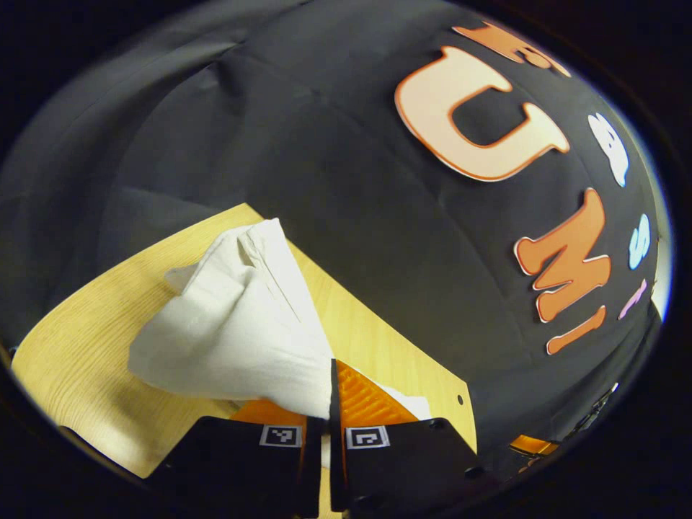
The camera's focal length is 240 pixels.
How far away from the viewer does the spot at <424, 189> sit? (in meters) 0.40 m
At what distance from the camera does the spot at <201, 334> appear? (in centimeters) 12 cm
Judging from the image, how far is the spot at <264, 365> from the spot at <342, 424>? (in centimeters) 6 cm
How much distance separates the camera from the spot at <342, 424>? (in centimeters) 7 cm
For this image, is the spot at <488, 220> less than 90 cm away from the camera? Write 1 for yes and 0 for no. 1
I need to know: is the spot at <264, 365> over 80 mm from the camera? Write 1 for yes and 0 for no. 1
